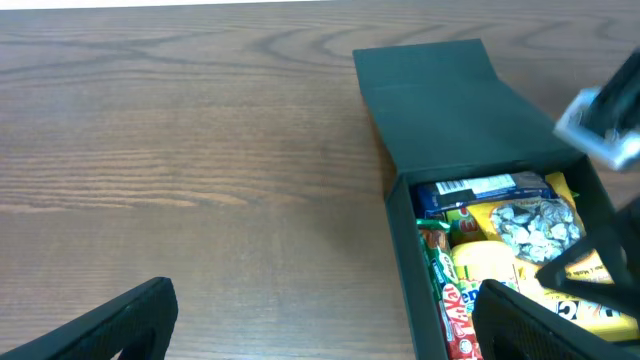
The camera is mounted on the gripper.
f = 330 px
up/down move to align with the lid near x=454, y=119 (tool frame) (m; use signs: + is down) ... 0.03
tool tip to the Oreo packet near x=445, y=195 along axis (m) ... 0.21
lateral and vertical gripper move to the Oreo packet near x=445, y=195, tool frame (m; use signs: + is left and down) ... -0.12, 0.08
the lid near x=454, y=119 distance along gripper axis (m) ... 0.31
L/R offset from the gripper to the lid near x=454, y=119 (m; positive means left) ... -0.16
